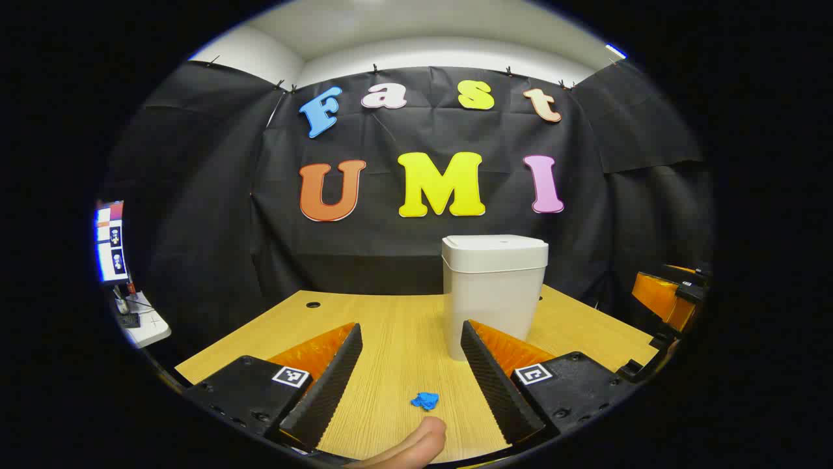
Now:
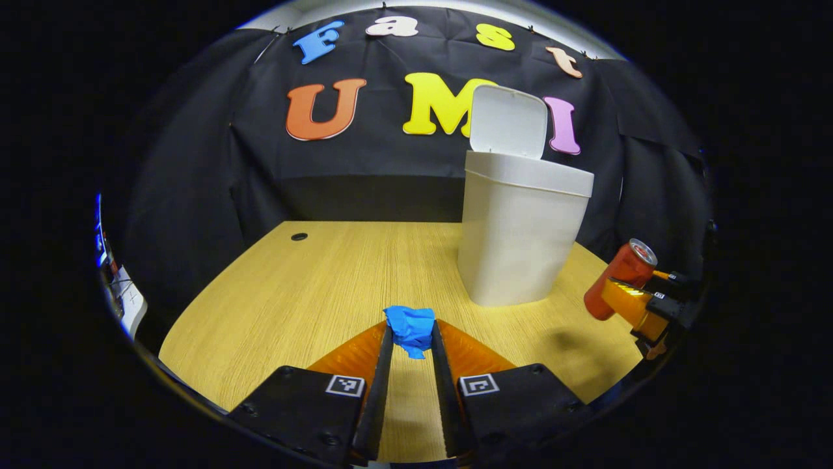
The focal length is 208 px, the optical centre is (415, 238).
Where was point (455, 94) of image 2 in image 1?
[442, 172]
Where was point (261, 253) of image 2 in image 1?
[280, 315]
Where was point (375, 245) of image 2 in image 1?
[375, 316]
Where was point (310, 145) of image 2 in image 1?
[322, 226]
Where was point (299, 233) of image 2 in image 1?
[313, 302]
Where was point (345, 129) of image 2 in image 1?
[351, 213]
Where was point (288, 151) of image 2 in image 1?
[303, 229]
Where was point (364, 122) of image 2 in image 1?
[366, 205]
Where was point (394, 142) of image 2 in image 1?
[393, 226]
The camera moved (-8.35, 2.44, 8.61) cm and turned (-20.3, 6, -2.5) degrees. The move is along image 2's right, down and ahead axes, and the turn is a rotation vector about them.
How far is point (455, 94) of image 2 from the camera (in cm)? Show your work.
In image 1: (442, 172)
Lens distortion: too large to triangulate
Estimated depth ≈ 52.8 cm
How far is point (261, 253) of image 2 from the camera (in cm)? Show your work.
In image 1: (280, 315)
Lens distortion: too large to triangulate
Estimated depth ≈ 44.4 cm
